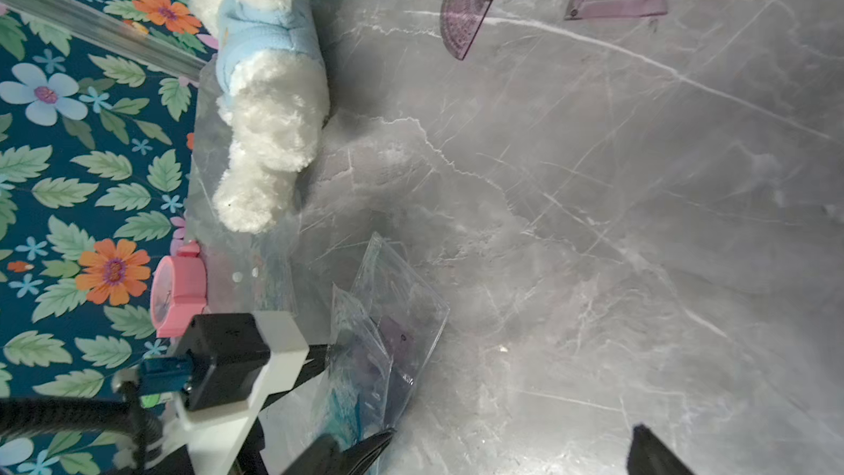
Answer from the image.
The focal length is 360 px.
[request] Should the camera pan left to bring the ruler seen at <632, 7> to the centre of the shot?
[reply] no
[request] Is it true that the ruler seen at <632, 7> is anywhere but the left half of the image?
[reply] yes
